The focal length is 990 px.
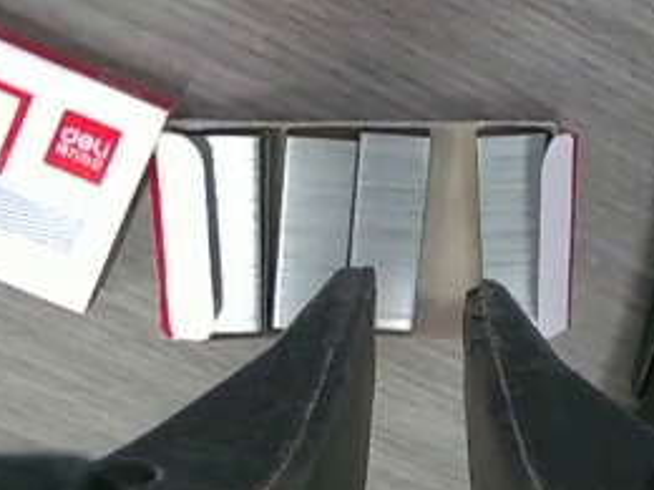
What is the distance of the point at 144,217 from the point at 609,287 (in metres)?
0.09

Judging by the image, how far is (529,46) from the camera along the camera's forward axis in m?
0.17

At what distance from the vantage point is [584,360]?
189 mm

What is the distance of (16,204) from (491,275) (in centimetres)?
8.2

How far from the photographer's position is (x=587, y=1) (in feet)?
0.55

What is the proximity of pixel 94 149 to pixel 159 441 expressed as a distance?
8.7 cm

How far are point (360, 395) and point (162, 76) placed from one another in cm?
7.4

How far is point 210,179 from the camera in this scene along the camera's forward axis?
0.552 ft

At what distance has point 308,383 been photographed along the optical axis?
0.10 m

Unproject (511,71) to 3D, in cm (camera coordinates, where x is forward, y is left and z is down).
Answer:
(17.1, -3.3, -3.1)

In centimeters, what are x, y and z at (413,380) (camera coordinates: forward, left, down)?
(19.1, -1.7, 2.6)

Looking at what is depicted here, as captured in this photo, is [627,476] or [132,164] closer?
[627,476]

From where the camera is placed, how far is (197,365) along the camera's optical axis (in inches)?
7.50

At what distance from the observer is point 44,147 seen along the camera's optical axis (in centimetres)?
16.4

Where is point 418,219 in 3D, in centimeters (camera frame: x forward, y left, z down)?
(17.3, -1.6, -0.5)

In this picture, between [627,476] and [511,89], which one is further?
[511,89]

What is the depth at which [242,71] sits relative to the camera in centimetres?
17.2

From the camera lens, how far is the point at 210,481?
0.07 meters

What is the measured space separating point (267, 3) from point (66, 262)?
0.181ft

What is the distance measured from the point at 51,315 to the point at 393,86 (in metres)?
0.07

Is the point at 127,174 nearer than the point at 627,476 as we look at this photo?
No
